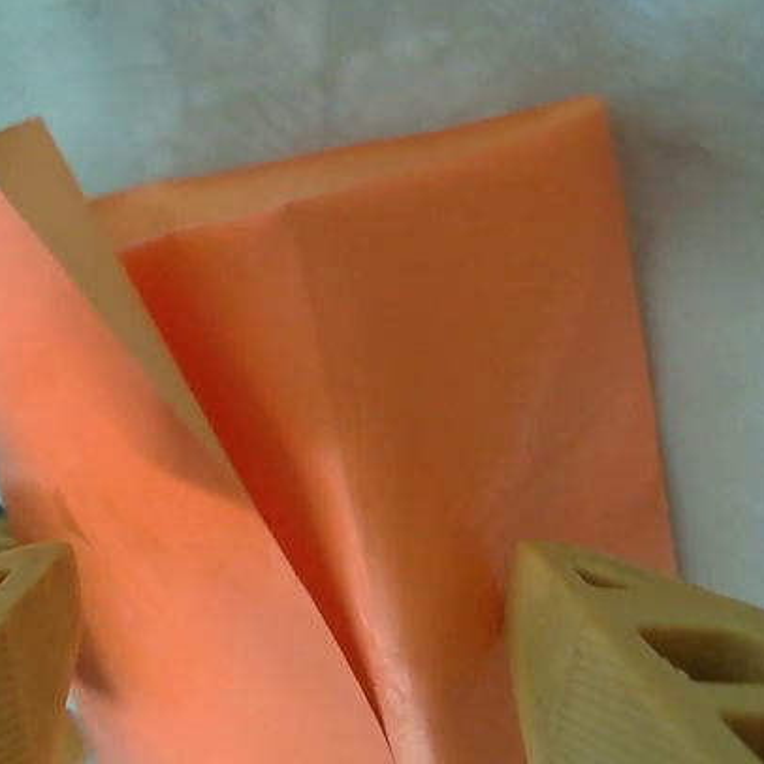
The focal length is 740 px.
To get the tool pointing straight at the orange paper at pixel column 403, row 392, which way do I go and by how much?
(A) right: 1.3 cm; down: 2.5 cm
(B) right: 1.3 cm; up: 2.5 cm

B

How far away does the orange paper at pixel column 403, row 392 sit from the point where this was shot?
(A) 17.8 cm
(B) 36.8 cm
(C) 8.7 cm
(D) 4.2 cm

C

